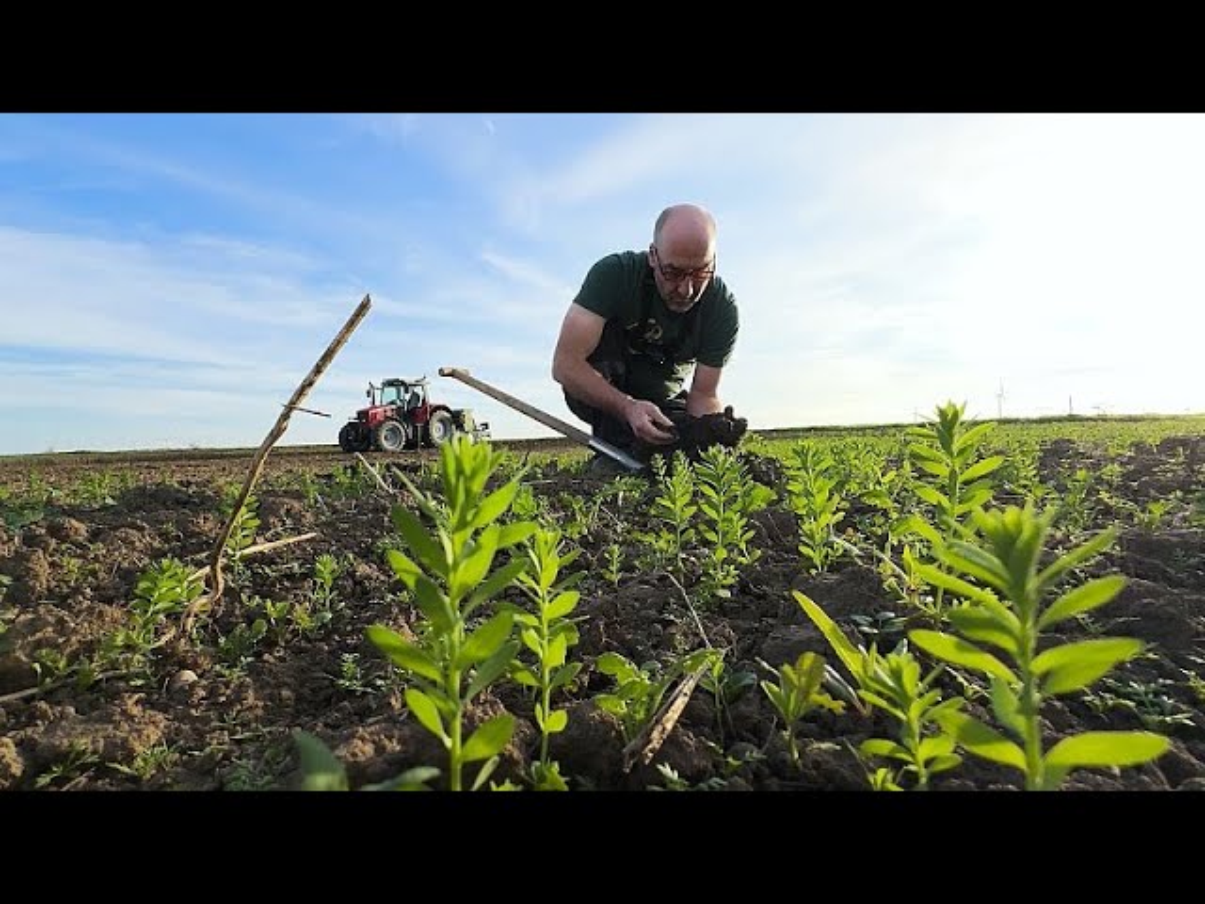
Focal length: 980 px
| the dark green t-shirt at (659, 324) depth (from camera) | 2003 mm. |
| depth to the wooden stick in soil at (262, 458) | 703 mm. |
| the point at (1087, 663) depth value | 461 mm. |
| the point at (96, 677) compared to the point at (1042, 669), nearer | The point at (1042, 669). |
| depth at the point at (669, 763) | 569 mm. |
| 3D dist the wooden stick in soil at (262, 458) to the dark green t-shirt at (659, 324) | 1374 mm. |
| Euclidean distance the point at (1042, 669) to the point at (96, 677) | 643 mm. |
